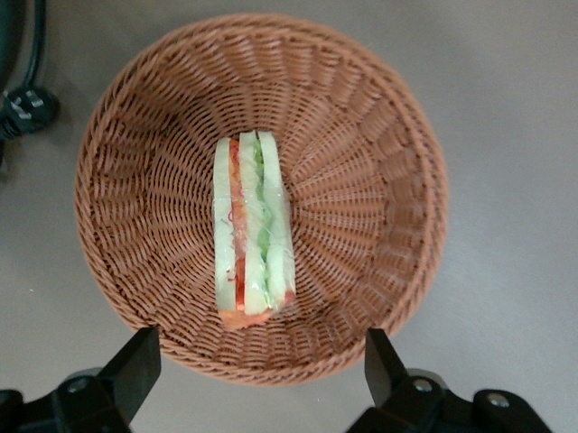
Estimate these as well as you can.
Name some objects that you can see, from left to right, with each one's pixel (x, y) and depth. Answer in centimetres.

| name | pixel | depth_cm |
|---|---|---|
| wrapped sandwich | [255, 262] | 24.1 |
| brown wicker basket | [364, 168] | 30.4 |

